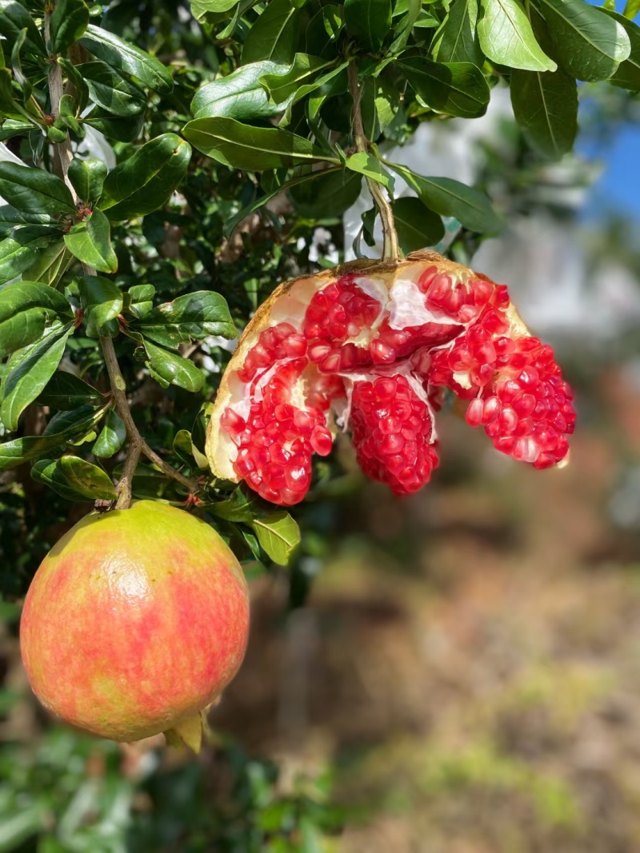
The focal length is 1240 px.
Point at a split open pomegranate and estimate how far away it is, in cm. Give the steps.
Position in the image: (383, 377)
Endpoints: (217, 400), (552, 354)
Size in pixels = √((552 - 217)² + (400 - 354)²) = 338 px
Actual size ≈ 12.2 cm
Depth = focal length · actual size / size in pixels = 1240 · 12.2 / 338 = 44.8 cm
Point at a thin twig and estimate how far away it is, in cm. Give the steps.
Position in the image: (374, 185)
Endpoints: (350, 64), (394, 260)
Size in pixels = √((394 - 350)² + (260 - 64)²) = 201 px
Actual size ≈ 7.0 cm
Depth = focal length · actual size / size in pixels = 1240 · 7.0 / 201 = 43.2 cm
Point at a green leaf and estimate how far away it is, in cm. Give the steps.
Position in the image: (250, 144)
Endpoints: (182, 132), (328, 157)
Size in pixels = √((328 - 182)² + (157 - 132)²) = 148 px
Actual size ≈ 4.9 cm
Depth = focal length · actual size / size in pixels = 1240 · 4.9 / 148 = 41.1 cm
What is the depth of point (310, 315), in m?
0.449
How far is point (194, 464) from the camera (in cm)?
44.8
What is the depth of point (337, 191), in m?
0.488
